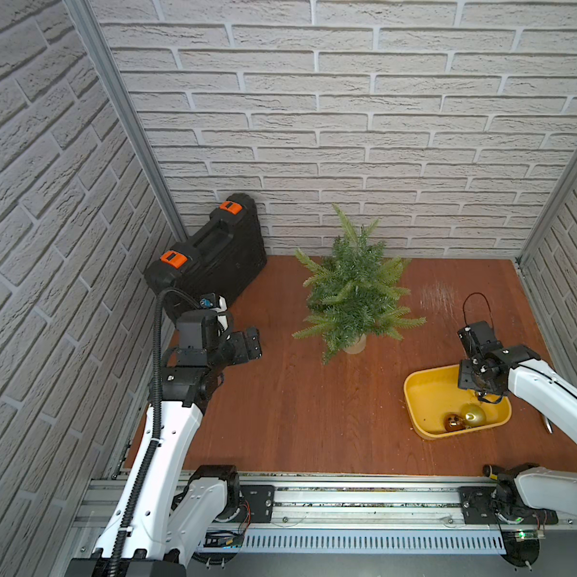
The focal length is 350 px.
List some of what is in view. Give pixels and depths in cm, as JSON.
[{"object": "beige tree pot", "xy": [360, 345], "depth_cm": 97.0}, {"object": "black plastic tool case", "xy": [220, 256], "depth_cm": 93.5}, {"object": "small green christmas tree", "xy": [350, 296], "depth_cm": 82.8}]
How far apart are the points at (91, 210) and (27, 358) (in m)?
0.330
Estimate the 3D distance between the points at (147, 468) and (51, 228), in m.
0.506
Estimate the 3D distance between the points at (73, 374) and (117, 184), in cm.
45.6
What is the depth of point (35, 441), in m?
0.632
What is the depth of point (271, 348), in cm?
100.5
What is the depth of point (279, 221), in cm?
116.5
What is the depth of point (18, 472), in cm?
60.2
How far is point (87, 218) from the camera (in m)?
0.747
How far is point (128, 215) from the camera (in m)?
0.903
